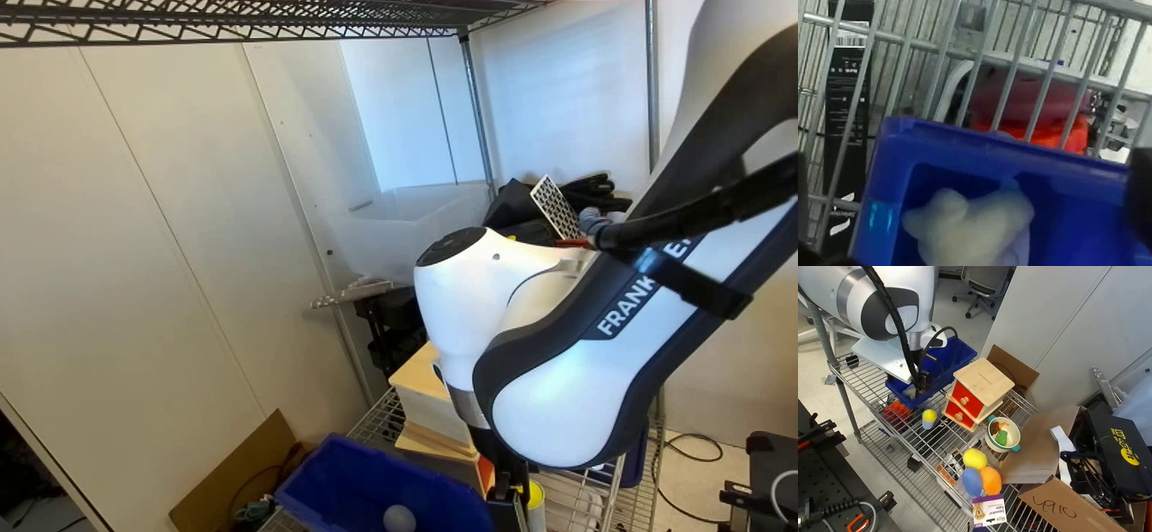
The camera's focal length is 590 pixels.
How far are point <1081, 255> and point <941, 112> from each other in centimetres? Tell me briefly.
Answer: Going straight from point <1081, 255> to point <941, 112> covers 49.7 cm.
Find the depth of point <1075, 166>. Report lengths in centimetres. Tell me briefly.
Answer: The distance between the lens and point <1075, 166> is 28.9 cm.
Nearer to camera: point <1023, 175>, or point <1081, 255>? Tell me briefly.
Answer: Comparing how far point <1023, 175> and point <1081, 255> are from the camera, the nearer is point <1023, 175>.
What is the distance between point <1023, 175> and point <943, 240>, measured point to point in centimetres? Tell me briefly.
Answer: Going straight from point <1023, 175> to point <943, 240> covers 6.9 cm.
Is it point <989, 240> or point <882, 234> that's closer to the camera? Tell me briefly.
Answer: Comparing point <989, 240> and point <882, 234>, the smaller distance from the camera belongs to point <882, 234>.
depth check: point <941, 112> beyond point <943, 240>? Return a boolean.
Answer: True
